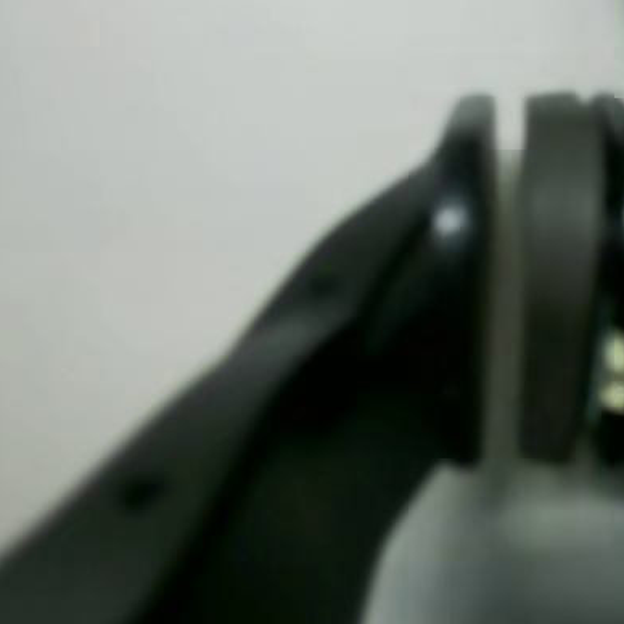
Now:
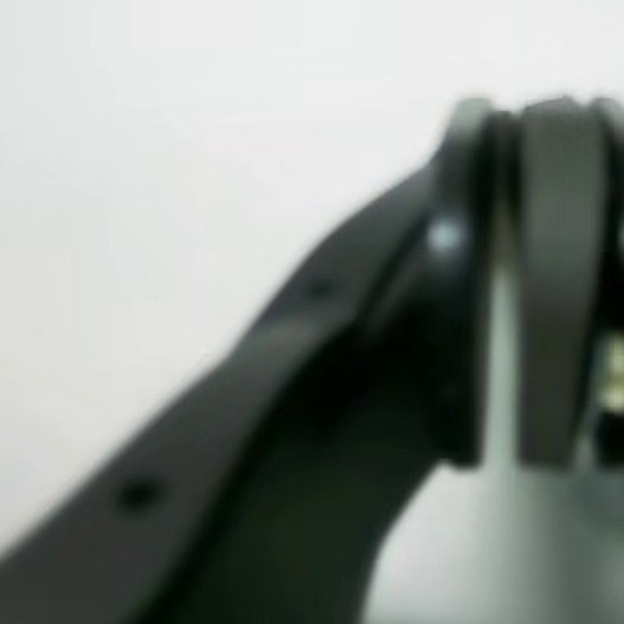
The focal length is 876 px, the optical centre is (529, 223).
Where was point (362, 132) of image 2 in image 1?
out of view
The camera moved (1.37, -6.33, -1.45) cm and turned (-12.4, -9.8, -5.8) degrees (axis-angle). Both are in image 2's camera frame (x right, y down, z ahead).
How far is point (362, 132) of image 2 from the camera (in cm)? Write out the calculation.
Same point in image 1: out of view, so can't triangulate
Estimated depth ~ 13.3 cm
